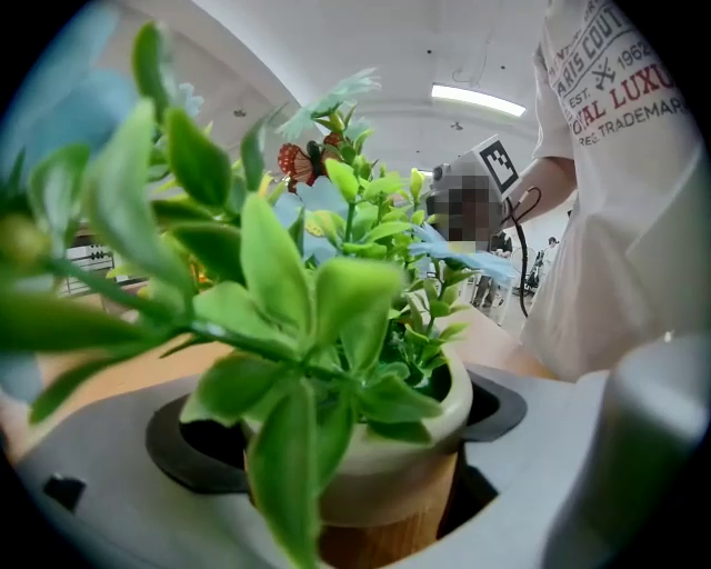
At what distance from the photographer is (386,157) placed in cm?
364.6

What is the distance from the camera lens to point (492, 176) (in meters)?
0.12

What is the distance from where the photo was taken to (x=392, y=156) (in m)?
3.56

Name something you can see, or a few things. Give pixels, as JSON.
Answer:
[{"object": "cream-and-wood pot", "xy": [382, 468]}]

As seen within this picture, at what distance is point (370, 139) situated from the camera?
303.0 cm
